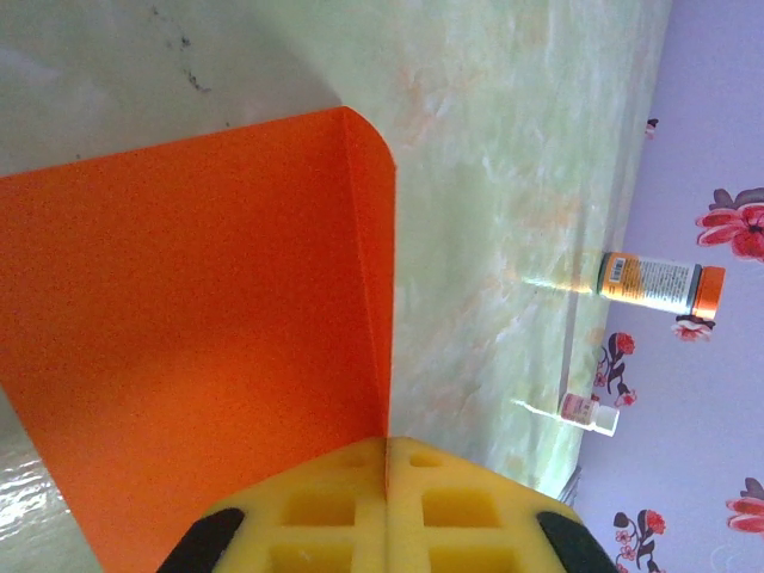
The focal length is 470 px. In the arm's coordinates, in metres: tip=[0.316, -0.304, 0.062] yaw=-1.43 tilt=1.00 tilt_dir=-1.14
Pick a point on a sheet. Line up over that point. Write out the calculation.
Sheet: pixel (203, 334)
Going straight down, the gripper lands at: (240, 374)
Offset right in the image ~ -0.009 m
Offset up in the image ~ 0.013 m
Image right, in the arm's axes = (cos(yaw), sin(yaw)) = (cos(-1.43), sin(-1.43)) = (0.140, -0.990)
Image up, in the arm's axes = (-sin(yaw), cos(yaw)) = (0.990, 0.140)
Move = offset right * image right + offset up * image up = -0.009 * (0.140, -0.990) + 0.013 * (0.990, 0.140) = (0.012, 0.011) m
New position = tip + move = (0.316, -0.304) + (0.012, 0.011) = (0.328, -0.293) m
Length of the move = sqrt(0.012**2 + 0.011**2) = 0.016 m
Already lined up (within 0.02 m)? 0.016 < 0.02, so yes
